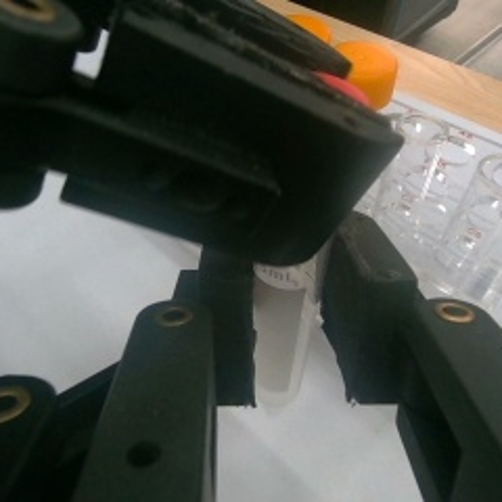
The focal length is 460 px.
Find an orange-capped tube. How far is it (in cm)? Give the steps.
Location: (373, 59)
Opposite edges: (350, 42), (392, 91)
Apparent span = sqrt((392 - 350)^2 + (91 - 42)^2) = 65 px
Real span ≈ 1.9 cm
Depth = focal length * real span / apparent span = 460 * 1.9 / 65 = 13.4 cm
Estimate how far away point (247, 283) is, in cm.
7.5
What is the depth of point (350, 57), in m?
0.126
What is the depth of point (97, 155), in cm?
5.4
